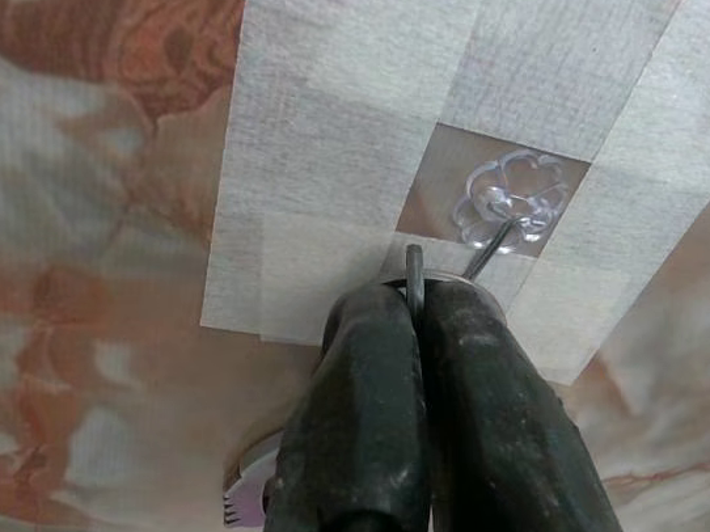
The point at (x=494, y=11) and the point at (x=142, y=381): how much farther off is the second one? Measure in meters. Answer: Approximately 0.036 m.
The point at (x=630, y=15) and the point at (x=394, y=291): how much farther off is the second one? Measure in meters. Answer: Approximately 0.021 m.
The point at (x=207, y=148) and the point at (x=148, y=526): how much farther off is the second one? Measure in meters. Answer: Approximately 0.068 m.
Report the depth value at the point at (x=442, y=172). Measure in meters. Answer: Roughly 0.093 m.
